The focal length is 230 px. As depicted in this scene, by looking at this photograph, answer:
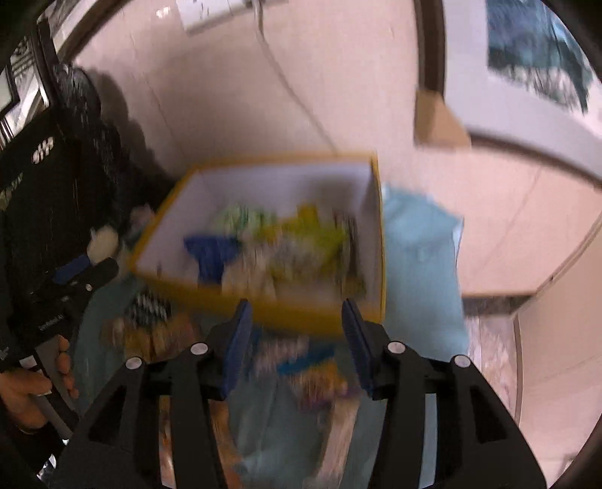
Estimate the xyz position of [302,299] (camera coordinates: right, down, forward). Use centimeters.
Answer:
(0.6, 7.3, 31.1)

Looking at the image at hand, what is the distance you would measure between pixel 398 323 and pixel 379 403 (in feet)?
0.351

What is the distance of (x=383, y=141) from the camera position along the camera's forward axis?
348mm

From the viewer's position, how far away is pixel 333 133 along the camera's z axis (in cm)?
35.9

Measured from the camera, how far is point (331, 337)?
0.270 m

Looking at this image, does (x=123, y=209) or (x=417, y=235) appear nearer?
(x=417, y=235)

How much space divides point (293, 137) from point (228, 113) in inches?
5.05

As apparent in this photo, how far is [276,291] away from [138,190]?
41.6 centimetres

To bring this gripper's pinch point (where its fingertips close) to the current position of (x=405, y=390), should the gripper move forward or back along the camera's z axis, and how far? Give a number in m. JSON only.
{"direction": "back", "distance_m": 0.076}

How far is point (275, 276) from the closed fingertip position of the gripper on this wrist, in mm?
201

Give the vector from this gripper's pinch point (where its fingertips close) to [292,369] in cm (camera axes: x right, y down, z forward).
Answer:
(-0.7, 10.9, 11.8)

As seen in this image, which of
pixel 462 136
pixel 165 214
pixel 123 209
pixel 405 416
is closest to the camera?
pixel 405 416

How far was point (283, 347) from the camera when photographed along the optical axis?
0.868ft

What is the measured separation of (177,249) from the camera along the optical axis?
1.167ft

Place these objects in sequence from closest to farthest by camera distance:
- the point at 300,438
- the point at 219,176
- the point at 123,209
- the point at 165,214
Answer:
1. the point at 300,438
2. the point at 165,214
3. the point at 219,176
4. the point at 123,209

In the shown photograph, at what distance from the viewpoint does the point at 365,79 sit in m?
0.267

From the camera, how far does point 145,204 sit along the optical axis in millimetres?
478

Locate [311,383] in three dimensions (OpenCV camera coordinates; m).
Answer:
(0.015, 0.160, 0.234)

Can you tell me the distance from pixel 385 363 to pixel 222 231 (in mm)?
392

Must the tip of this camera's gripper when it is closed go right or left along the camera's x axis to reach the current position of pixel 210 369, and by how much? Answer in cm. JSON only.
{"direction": "left", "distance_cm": 3.2}

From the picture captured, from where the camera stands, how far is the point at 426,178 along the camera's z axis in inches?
15.06

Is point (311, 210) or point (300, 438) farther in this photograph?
point (311, 210)

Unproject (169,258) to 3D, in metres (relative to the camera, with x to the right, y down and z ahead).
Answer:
(-0.211, 0.021, 0.337)

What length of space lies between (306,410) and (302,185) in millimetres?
329

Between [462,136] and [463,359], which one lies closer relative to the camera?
[463,359]

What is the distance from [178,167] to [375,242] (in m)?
0.474

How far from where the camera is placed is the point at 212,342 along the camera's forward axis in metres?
0.081
